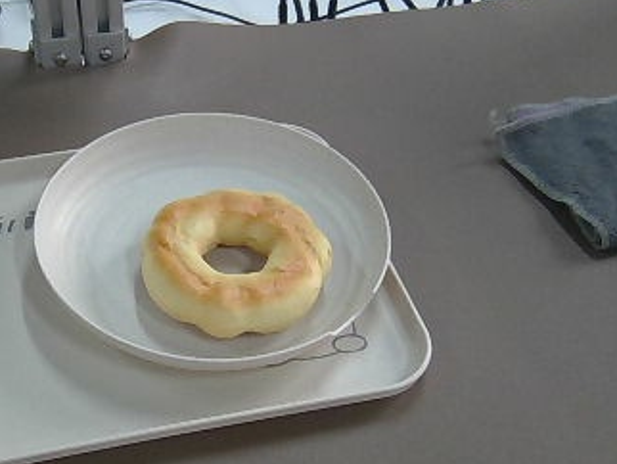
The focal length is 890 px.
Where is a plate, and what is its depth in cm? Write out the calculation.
Location: (100, 202)
Edge pixels: (35, 241), (389, 241)
Apparent size = 389 - 35 = 354 px
True size ≈ 19.6 cm
Depth = focal length * true size / apparent size = 890 * 19.6 / 354 = 49.3 cm
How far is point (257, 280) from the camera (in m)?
0.463
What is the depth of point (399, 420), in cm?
44.6
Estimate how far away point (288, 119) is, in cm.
60.6
